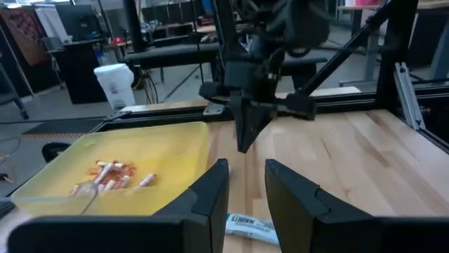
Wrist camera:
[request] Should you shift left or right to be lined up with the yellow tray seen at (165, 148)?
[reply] left
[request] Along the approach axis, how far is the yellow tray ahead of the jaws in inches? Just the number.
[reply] 13.1
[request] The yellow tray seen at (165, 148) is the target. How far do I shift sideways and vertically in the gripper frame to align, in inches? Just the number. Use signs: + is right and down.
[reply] [-5.4, 5.7]
